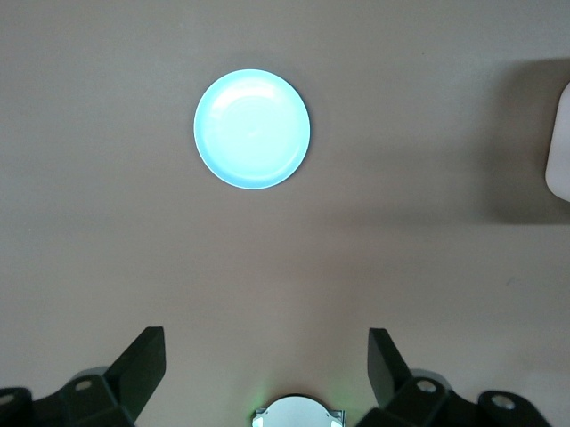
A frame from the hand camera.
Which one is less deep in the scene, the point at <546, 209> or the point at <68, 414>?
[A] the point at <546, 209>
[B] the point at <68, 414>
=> B
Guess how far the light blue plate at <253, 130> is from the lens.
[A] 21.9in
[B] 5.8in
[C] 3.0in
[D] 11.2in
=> A
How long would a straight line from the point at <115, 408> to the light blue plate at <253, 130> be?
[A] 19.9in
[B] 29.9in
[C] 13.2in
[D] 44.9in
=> A
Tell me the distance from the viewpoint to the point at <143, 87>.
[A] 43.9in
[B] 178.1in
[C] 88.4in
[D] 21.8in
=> D
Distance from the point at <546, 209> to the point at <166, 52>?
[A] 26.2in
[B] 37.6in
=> A
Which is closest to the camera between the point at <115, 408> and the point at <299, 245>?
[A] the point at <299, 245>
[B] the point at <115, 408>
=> B
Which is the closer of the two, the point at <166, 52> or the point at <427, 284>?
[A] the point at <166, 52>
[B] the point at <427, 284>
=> A
